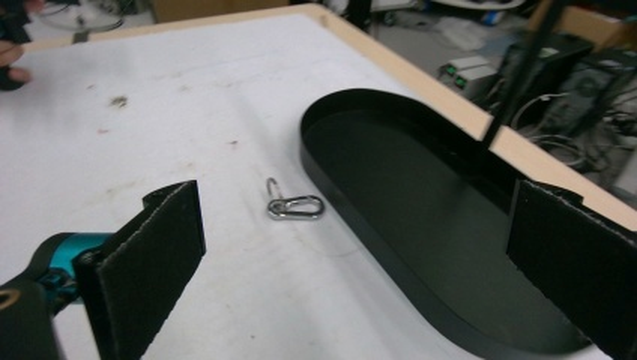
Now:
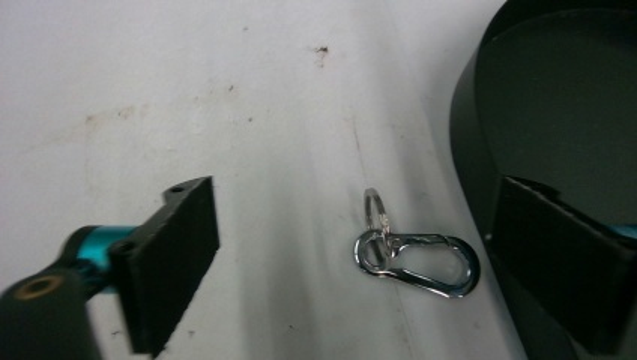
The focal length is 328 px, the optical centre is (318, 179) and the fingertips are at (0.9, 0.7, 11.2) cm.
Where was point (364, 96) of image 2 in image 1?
[258, 156]
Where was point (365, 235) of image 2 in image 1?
[270, 202]
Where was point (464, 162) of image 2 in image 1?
[310, 171]
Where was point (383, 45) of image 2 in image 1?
[263, 136]
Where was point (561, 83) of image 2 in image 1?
[343, 137]
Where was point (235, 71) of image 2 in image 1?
[190, 157]
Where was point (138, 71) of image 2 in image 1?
[135, 165]
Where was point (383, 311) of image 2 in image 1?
[287, 231]
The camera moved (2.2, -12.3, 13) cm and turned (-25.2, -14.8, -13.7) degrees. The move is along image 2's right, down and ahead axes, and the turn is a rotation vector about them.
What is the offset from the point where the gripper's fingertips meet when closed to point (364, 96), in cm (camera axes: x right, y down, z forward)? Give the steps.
Same point in image 1: (258, 156)
Lens distortion: small
With the camera's turn undone = (258, 156) rotated by (25.2, 14.8, 13.7) degrees = (369, -8)
Parallax in y = -8 - 96 = -104 px
Pixels from centre = -8 - 179 = -187 px
Depth = (focal length × move down - pixels from centre × move ahead) / parallax = (328 × (-12.3) - (-187) × 13) / (-104) = (-4034.4 - (-2431)) / (-104) = -1603.4 / (-104) = 15.4 cm
Right of the camera = (x - centre x) × depth / focal length = (364 - 318) × 15.4 / 328 = 2.2 cm
Down from the camera = (y - centre y) × depth / focal length = (96 - 179) × 15.4 / 328 = -3.9 cm
From the fingertips = (right, down, depth) - fingertips = (2.2, -3.9, 15.4) - (0.9, 0.7, 11.2) = (1.3, -4.6, 4.2) cm
Between the fingers? no
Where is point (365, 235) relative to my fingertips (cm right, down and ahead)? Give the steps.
Same point in image 1: (270, 202)
Lens distortion: small
With the camera's turn undone = (270, 202) rotated by (25.2, 14.8, 13.7) degrees = (370, 50)
Parallax in y = 50 - 235 = -185 px
Pixels from centre = 50 - 179 = -129 px
Depth = (focal length × move down - pixels from centre × move ahead) / parallax = (328 × (-12.3) - (-129) × 13) / (-185) = (-4034.4 - (-1677)) / (-185) = -2357.4 / (-185) = 12.7 cm
Right of the camera = (x - centre x) × depth / focal length = (365 - 318) × 12.7 / 328 = 1.8 cm
Down from the camera = (y - centre y) × depth / focal length = (235 - 179) × 12.7 / 328 = 2.2 cm
From the fingertips = (right, down, depth) - fingertips = (1.8, 2.2, 12.7) - (0.9, 0.7, 11.2) = (0.9, 1.5, 1.5) cm
Between the fingers? no
